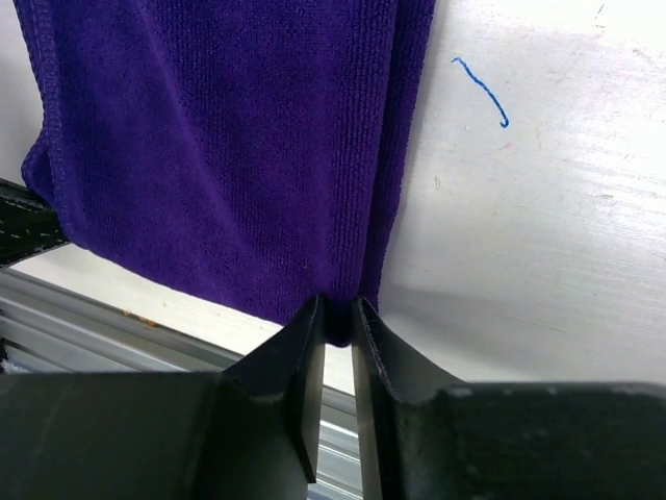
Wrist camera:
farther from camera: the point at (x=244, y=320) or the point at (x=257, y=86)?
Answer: the point at (x=244, y=320)
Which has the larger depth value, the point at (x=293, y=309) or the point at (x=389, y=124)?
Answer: the point at (x=293, y=309)
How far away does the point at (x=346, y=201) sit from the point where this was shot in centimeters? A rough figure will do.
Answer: about 13 centimetres
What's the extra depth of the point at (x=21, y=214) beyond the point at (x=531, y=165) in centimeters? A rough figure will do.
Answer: about 5 centimetres
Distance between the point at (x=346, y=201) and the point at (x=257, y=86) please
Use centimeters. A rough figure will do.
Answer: about 4 centimetres
